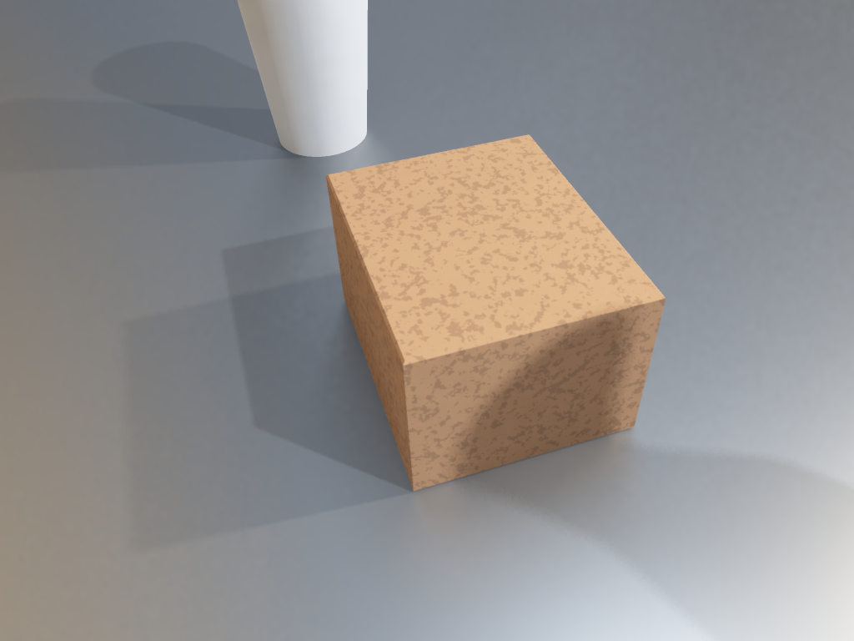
Prompt: What is the depth value of the spot at <353, 178>? Answer in cm.
Response: It's 26.7 cm away.

Prompt: How far back from the lens is the box at pixel <489, 306>? Answer in cm.
Response: 21.6 cm.

Prompt: Tell me: the spot at <505, 207> or the spot at <354, 26>, which is nearer the camera?
Response: The spot at <505, 207> is closer to the camera.

Prompt: distance from camera to the spot at <378, 273>? Answer in cm.
Response: It's about 22.9 cm away.

Prompt: Camera distance of the spot at <551, 185>? Answer in cm.
Response: Roughly 25.9 cm.

Prompt: Checking: how far is the spot at <22, 416> from my camera right now? Answer in cm.
Response: Approximately 27.2 cm.

